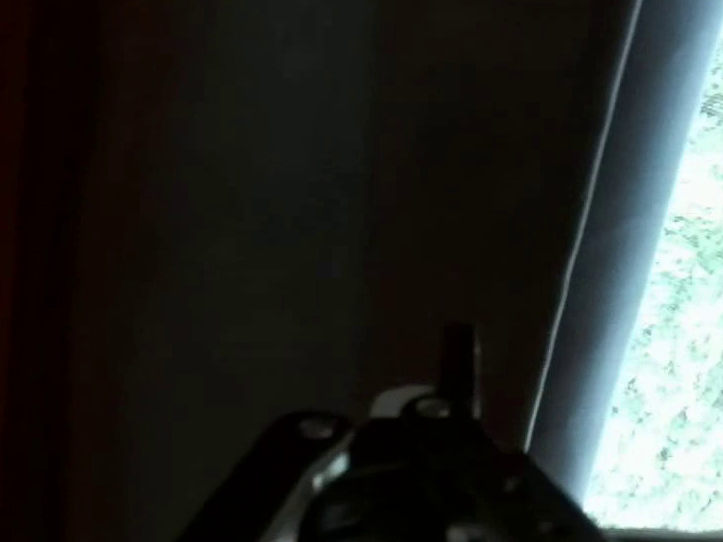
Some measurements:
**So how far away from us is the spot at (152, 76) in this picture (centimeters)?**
20.2 cm

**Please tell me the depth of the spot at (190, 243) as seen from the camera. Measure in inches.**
8.3 in

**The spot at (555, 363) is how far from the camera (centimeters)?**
20.2 cm

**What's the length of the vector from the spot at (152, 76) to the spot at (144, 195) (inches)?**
1.2 in

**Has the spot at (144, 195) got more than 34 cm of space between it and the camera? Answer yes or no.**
no

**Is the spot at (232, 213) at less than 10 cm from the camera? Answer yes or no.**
no

